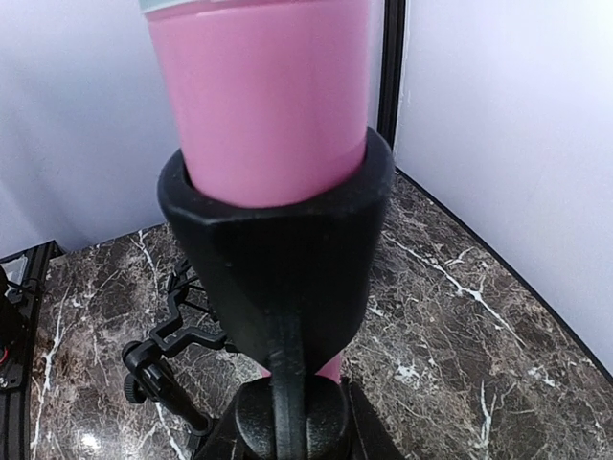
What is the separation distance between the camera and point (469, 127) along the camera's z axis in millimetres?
472

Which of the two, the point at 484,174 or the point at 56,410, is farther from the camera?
the point at 484,174

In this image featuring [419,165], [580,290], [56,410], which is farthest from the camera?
[419,165]

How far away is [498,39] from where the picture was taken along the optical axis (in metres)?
0.36

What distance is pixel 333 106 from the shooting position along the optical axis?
0.04m

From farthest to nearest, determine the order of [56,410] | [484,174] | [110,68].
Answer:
[484,174] → [110,68] → [56,410]

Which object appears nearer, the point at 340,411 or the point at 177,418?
the point at 340,411

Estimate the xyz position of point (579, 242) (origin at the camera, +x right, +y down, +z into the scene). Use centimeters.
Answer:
(38.1, 1.6, 32.9)

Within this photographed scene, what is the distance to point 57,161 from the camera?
44.1cm

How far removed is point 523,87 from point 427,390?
1.351ft

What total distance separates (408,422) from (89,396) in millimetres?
365

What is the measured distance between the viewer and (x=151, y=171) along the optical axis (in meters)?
0.53

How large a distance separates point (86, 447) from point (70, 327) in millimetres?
182

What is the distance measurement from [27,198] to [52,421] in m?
0.39

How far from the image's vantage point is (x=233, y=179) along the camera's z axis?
4.7cm

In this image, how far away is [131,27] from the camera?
1.241 ft

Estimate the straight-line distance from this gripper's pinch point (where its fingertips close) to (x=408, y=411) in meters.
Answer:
0.27

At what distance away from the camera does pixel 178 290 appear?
0.19m

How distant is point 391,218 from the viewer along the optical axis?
0.54 meters

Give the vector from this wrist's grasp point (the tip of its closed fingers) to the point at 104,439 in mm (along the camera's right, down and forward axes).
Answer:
(-212, 176, 173)

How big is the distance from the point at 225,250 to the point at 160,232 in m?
0.53

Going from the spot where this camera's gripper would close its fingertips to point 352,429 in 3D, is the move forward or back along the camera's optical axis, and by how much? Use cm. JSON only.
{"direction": "back", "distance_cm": 2.8}

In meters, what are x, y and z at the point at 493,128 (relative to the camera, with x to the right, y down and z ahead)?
(0.301, -0.157, 0.426)

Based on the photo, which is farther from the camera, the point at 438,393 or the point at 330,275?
the point at 438,393

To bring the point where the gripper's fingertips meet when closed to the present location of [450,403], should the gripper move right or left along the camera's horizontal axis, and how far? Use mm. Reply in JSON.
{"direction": "right", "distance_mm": 166}

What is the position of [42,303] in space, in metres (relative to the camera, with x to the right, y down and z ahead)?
(-0.408, 0.115, 0.407)

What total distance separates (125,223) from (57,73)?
1.000 feet
